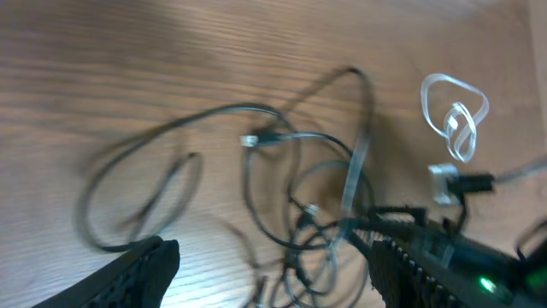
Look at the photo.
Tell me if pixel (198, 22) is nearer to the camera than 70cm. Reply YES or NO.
YES.
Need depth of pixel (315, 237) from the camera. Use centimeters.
Roughly 35.2cm from the viewpoint.
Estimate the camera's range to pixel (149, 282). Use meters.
Maybe 0.083m.
